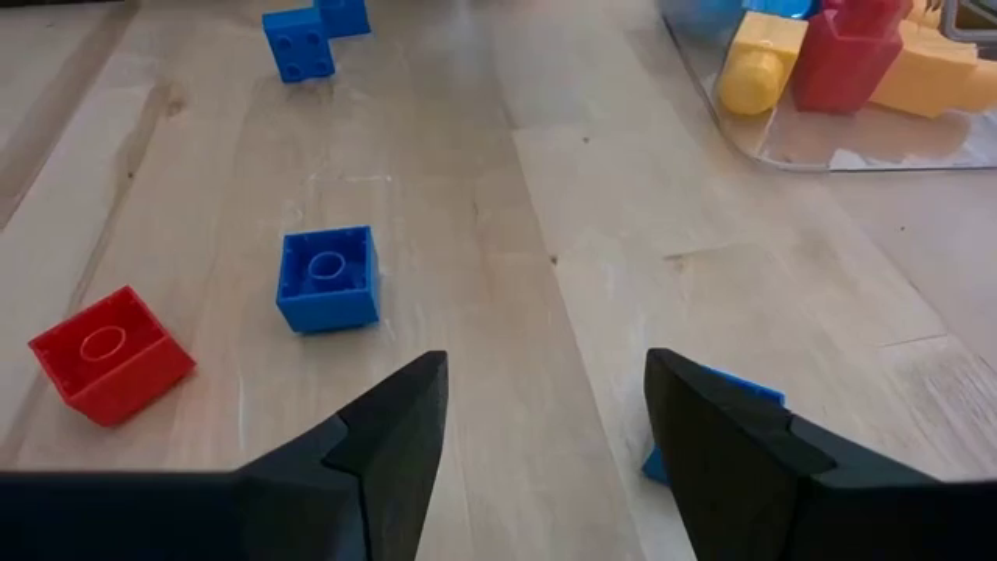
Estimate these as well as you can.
> In this picture, the blue block is left of the gripper or right?
left
> How much approach distance remains between the fingertips and the blue block?
about 2.8 inches
